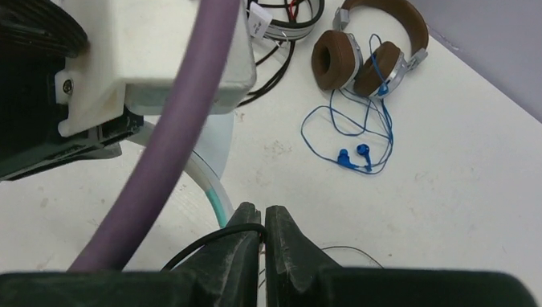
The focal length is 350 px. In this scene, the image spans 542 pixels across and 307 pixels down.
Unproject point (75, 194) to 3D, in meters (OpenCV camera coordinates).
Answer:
(-0.230, 0.049, 0.405)

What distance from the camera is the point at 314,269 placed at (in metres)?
0.076

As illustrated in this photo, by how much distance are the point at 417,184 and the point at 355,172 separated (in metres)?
0.094

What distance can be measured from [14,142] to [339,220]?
15.12 inches

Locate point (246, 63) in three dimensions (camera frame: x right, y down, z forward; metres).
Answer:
(-0.008, -0.029, 0.114)

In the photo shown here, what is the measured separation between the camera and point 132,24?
98 mm

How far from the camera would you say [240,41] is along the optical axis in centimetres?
11.3

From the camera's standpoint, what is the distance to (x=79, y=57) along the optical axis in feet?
0.384

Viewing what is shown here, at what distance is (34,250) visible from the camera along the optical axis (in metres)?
0.376

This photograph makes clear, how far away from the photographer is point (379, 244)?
0.454m

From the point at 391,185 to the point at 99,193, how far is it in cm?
38.2

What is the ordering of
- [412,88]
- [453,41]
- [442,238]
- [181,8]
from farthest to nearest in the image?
[453,41]
[412,88]
[442,238]
[181,8]

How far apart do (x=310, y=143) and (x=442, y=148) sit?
210 millimetres

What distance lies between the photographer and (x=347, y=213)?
1.514 ft

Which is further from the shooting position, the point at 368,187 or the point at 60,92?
the point at 368,187

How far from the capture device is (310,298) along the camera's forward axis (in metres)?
0.040

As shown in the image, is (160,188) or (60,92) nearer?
(160,188)

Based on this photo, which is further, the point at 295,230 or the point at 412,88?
the point at 412,88

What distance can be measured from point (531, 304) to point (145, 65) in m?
0.097

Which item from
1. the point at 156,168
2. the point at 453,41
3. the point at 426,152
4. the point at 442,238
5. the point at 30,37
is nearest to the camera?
the point at 156,168

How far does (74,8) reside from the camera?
121 mm

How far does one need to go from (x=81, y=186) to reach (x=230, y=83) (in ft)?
1.215

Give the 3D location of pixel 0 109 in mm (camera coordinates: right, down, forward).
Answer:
(-101, -16, 129)
